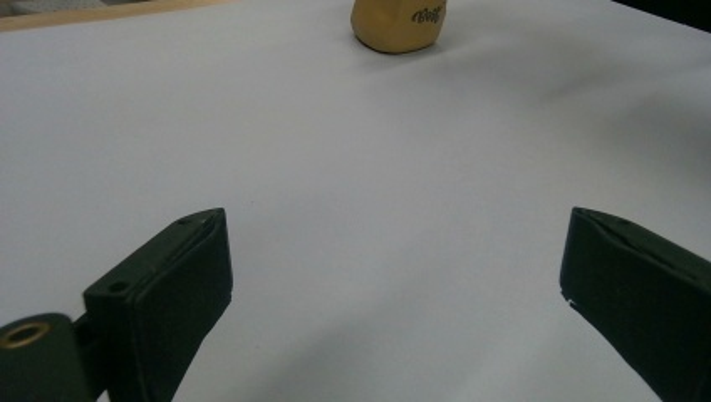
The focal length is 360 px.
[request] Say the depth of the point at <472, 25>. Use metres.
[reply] 0.390
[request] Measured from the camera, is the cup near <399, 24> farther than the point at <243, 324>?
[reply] yes
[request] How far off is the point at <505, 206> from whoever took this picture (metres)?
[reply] 0.200
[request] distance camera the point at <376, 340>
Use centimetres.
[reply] 14.0
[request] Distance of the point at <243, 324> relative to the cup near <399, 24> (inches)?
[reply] 10.3
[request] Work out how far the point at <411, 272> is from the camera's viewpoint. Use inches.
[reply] 6.5
